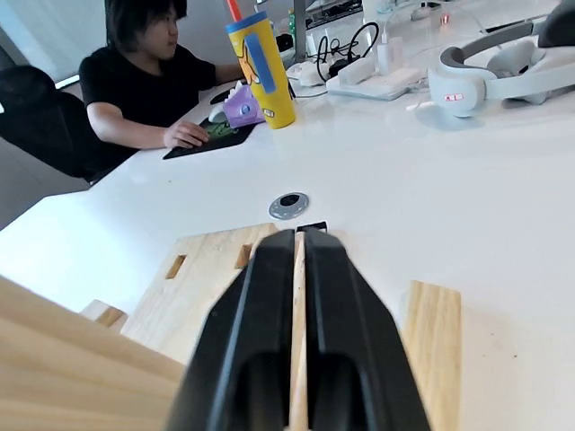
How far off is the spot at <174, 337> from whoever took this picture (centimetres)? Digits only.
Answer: 23.9
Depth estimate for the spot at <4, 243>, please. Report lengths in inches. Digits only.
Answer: 23.2
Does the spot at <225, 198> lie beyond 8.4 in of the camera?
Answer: yes
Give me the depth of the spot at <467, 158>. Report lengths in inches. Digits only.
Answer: 13.1
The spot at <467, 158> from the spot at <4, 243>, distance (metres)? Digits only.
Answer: 0.887
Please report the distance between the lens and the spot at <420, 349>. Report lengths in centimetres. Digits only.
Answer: 17.7
